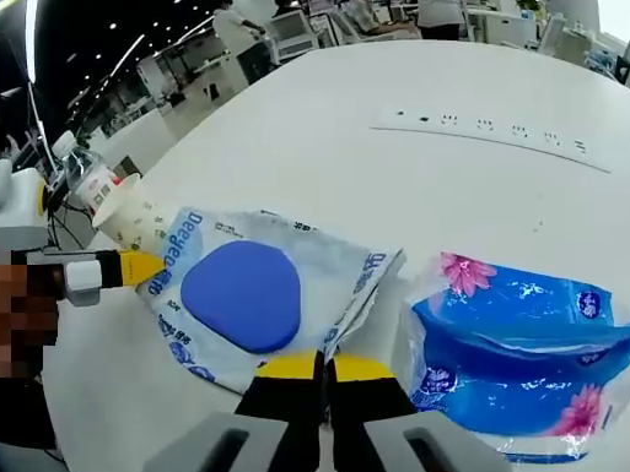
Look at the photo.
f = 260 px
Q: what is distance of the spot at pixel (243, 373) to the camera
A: About 134 mm.
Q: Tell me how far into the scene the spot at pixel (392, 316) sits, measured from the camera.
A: Depth: 135 mm.
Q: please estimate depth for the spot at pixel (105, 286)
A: Somewhere near 143 mm.
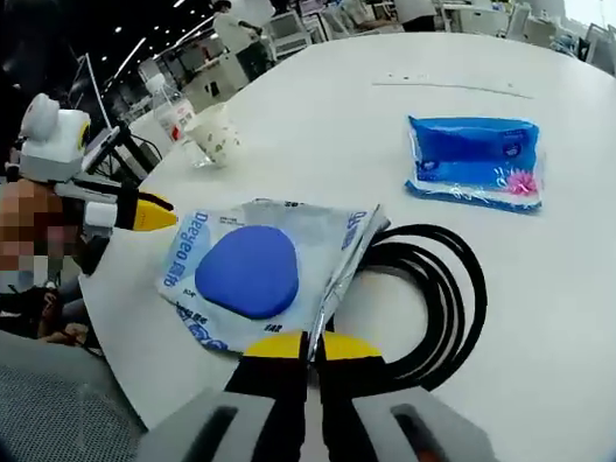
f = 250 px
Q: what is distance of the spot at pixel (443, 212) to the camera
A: About 173 mm.
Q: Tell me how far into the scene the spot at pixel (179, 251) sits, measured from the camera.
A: Depth: 233 mm.
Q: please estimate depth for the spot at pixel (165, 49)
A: Somewhere near 3623 mm.
